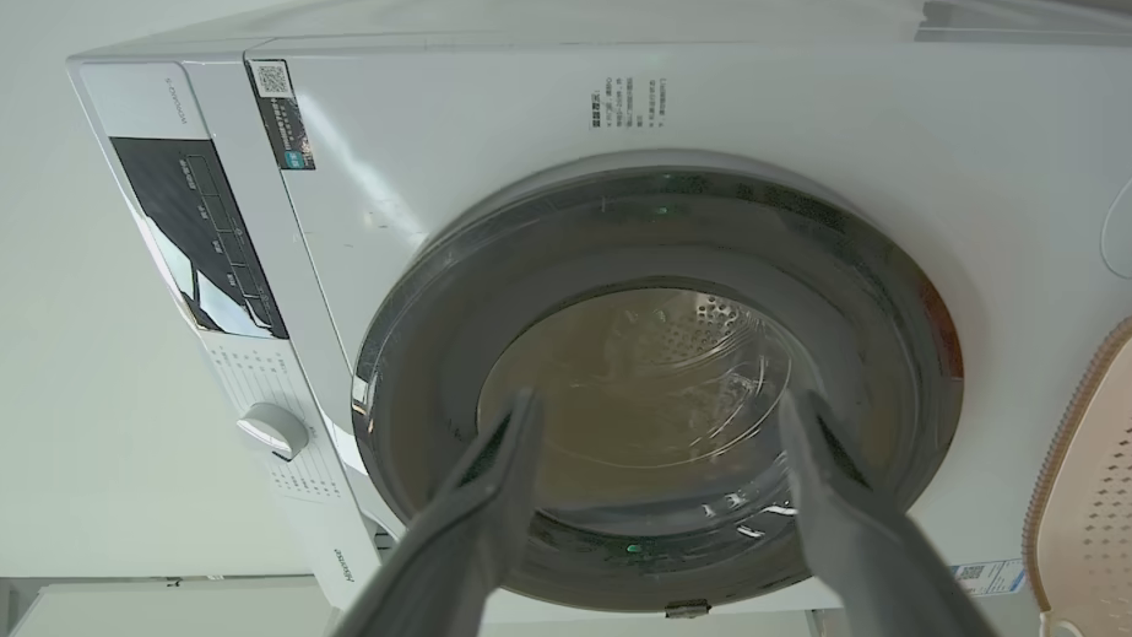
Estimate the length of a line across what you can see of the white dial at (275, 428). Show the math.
Real size: about 5.3 cm
Edge pixels: (249, 410), (303, 448)
Size in pixels = sqrt((303 - 249)^2 + (448 - 410)^2) = 66 px
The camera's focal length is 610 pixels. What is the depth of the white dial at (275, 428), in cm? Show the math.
Distance = focal length * real size / size in pixels = 610 * 5.3 / 66 = 49.0 cm
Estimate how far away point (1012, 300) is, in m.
0.48
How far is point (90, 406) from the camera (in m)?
1.31
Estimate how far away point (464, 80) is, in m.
0.36
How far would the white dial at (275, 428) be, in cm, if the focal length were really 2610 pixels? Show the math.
Distance = focal length * real size / size in pixels = 2610 * 5.3 / 66 = 209.6 cm
